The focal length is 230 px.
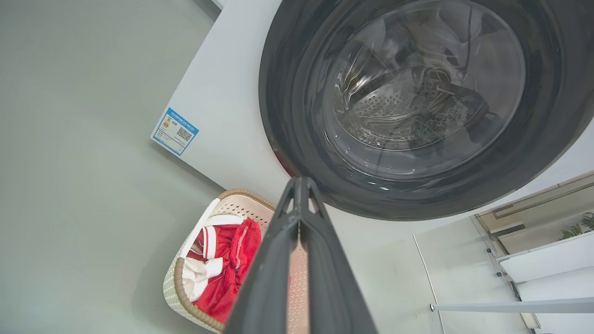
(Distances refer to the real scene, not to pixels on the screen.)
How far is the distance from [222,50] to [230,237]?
1.122ft

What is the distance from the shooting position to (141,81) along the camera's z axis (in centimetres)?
56.4

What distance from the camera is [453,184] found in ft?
1.393

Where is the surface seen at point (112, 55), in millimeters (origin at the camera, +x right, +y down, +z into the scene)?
(-454, -302, 533)

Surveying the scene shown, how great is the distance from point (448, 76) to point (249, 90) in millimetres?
316

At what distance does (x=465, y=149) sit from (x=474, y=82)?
12.1cm

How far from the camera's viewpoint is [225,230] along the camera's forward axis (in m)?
0.469

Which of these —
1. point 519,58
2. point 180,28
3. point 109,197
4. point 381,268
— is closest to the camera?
point 519,58

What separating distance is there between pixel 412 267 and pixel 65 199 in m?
1.490

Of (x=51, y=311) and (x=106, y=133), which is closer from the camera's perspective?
(x=51, y=311)

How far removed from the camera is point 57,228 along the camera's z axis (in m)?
0.335

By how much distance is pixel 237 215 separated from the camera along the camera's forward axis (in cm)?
49.7

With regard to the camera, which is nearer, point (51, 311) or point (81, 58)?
point (51, 311)

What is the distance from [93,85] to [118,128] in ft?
0.364

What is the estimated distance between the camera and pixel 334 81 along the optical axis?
14.00 inches

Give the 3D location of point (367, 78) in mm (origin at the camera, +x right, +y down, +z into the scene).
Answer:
(115, -163, 366)

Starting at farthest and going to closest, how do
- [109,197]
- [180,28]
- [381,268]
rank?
[381,268], [180,28], [109,197]

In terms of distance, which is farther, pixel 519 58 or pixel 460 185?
pixel 460 185

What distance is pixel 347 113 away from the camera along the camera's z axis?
0.403 meters

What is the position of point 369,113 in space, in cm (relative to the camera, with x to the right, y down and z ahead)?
(13.2, -11.8, 41.0)

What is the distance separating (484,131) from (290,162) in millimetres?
337

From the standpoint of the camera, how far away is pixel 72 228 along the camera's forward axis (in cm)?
34.9

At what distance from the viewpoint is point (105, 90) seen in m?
0.486
